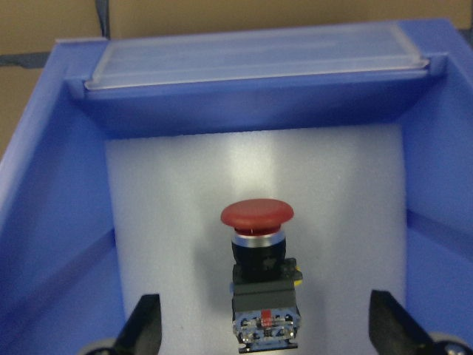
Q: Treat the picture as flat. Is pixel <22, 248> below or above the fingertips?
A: above
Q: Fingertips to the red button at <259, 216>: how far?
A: about 1.7 in
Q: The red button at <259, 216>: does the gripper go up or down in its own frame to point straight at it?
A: up
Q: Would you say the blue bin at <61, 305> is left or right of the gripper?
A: left
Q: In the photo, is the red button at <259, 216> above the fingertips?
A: yes
